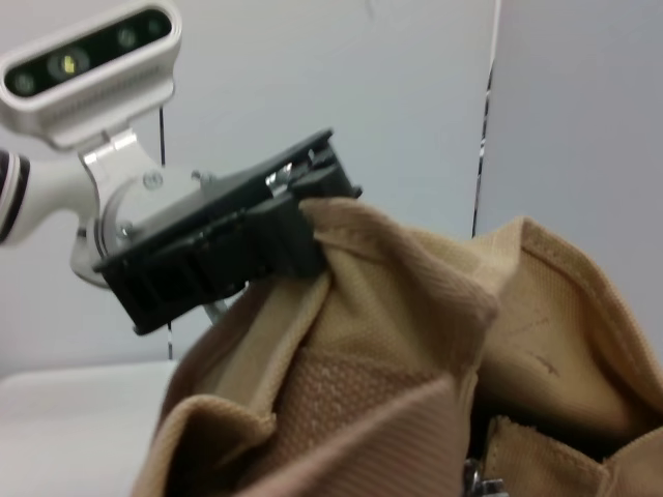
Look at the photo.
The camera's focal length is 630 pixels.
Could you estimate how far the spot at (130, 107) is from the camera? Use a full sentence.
The spot at (130, 107) lies at roughly 30.8cm from the camera.
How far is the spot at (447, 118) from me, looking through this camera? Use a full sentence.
The spot at (447, 118) has a depth from the camera of 78.0cm.
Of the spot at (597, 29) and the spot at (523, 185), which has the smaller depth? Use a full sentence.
Between the spot at (597, 29) and the spot at (523, 185), the one closer to the camera is the spot at (597, 29).
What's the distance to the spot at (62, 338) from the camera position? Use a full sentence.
From the look of it, the spot at (62, 338) is 73.5cm from the camera.
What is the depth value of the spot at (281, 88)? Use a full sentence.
Along the camera's viewing axis, the spot at (281, 88) is 72.2cm out.
